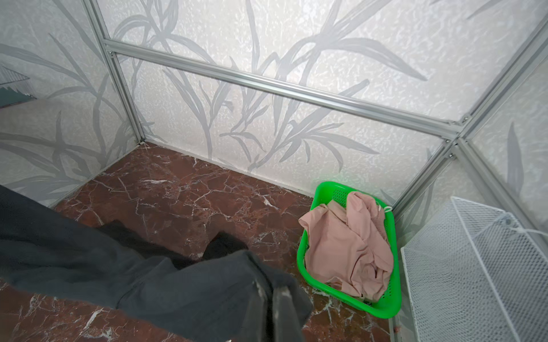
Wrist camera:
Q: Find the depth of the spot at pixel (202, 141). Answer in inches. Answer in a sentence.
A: The camera sees the spot at pixel (202, 141) at a depth of 35.0 in.
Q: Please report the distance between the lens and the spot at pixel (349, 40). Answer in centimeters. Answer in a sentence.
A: The spot at pixel (349, 40) is at a depth of 49.6 cm.
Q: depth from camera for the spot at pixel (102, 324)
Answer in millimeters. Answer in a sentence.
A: Looking through the camera, the spot at pixel (102, 324) is about 457 mm away.
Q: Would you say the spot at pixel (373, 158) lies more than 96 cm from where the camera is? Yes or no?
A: No.
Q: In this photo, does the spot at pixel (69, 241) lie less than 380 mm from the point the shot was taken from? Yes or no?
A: Yes.
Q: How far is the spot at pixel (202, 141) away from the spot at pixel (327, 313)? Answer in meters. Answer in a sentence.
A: The straight-line distance between the spot at pixel (202, 141) and the spot at pixel (327, 313) is 0.768 m.
